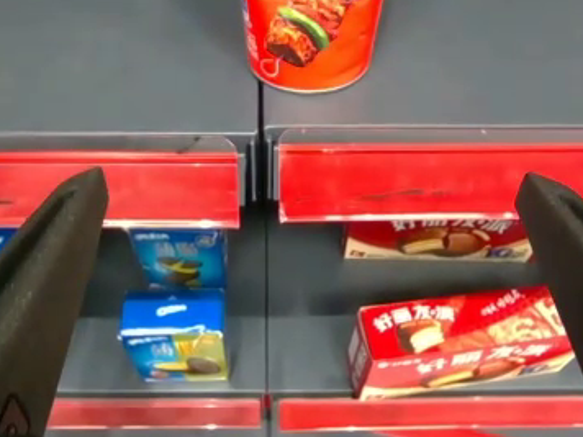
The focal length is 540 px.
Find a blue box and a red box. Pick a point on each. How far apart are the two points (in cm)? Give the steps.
Blue box: at (172, 321), depth: about 45.7 cm
Red box: at (446, 342), depth: about 46.7 cm
Gap in the image plane: about 23.8 cm
Depth gap = 46.7 - 45.7 = 1.0 cm
Distance = sqrt(gap in the image plane^2 + depth gap^2) = sqrt(23.8^2 + 1.0^2) = 23.8 cm
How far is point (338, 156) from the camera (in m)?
0.245
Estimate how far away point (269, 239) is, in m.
0.624
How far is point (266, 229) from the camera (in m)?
0.635
